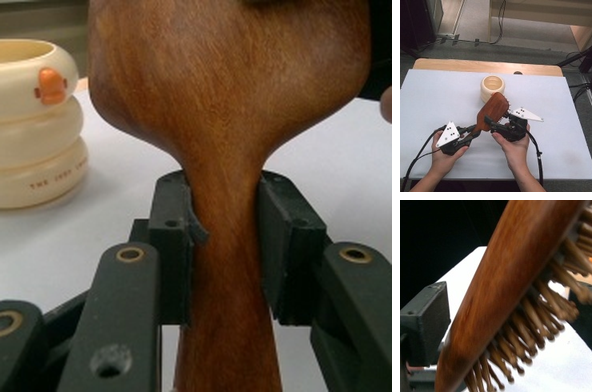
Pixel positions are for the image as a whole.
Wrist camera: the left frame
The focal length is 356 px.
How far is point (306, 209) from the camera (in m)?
0.075
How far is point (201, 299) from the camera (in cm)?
8.1
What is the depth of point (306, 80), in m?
0.084
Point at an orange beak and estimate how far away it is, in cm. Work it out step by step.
Position in the image: (52, 84)
Opposite edges: (51, 69), (51, 103)
Size in the image = 103 - 69 = 34 px
True size: about 2.1 cm
Depth = focal length * true size / size in the image = 356 * 2.1 / 34 = 22.0 cm
